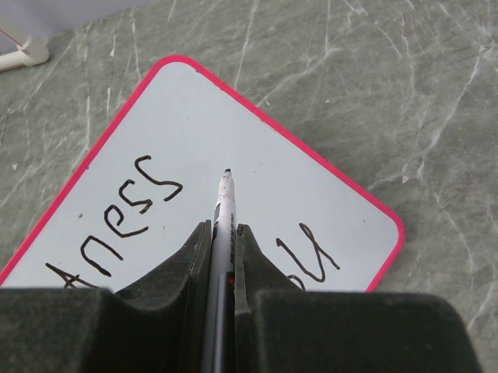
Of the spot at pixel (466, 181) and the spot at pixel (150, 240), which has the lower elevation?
The spot at pixel (466, 181).
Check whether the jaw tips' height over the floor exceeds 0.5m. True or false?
False.
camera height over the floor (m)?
Around 0.387m.
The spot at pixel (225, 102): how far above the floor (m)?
Around 0.147m.
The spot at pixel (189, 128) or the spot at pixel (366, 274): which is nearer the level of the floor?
The spot at pixel (366, 274).
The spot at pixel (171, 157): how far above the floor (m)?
Around 0.150m.
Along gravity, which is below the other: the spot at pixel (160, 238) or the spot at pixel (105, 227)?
The spot at pixel (160, 238).
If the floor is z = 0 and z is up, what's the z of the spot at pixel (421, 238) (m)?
Around 0.000m.
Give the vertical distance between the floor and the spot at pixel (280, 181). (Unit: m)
Around 0.103m.
